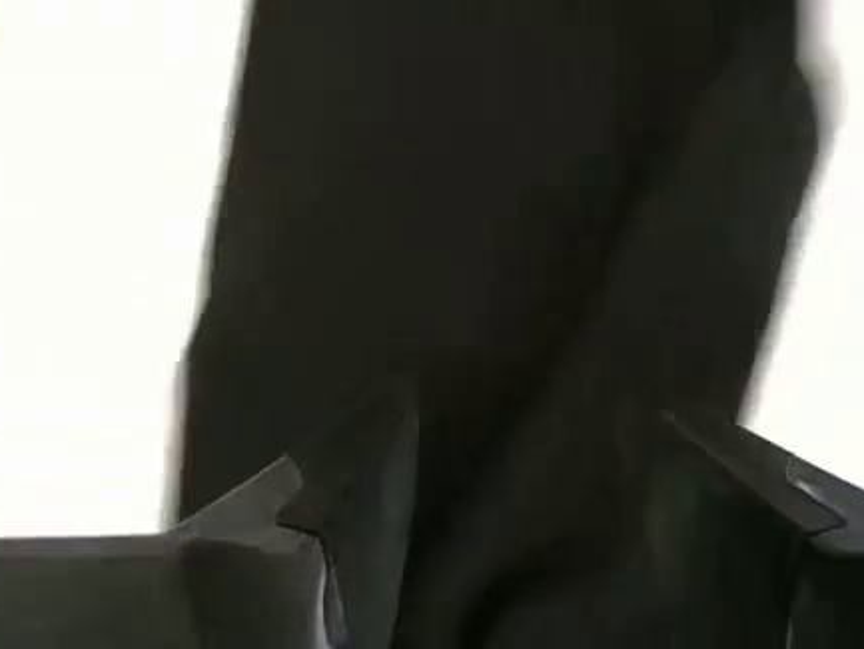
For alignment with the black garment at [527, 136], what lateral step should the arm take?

13 millimeters right.

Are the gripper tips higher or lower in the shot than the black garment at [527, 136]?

Lower.

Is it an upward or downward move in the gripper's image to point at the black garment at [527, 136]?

Up.

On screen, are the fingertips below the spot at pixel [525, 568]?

No.

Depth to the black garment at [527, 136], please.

213 millimeters.

